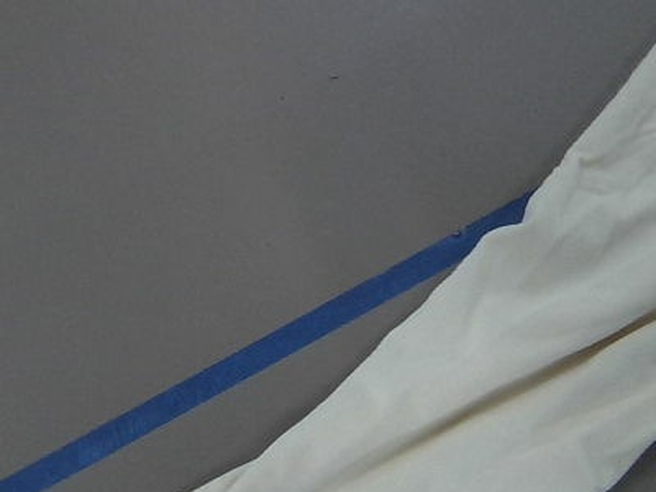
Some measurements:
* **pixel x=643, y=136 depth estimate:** 28cm
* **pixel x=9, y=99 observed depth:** 29cm
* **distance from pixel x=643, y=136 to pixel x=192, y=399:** 18cm
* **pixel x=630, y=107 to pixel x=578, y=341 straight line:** 9cm
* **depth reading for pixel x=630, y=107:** 28cm
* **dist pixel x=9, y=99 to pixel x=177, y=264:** 10cm
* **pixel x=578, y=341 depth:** 25cm
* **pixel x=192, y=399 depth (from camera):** 26cm
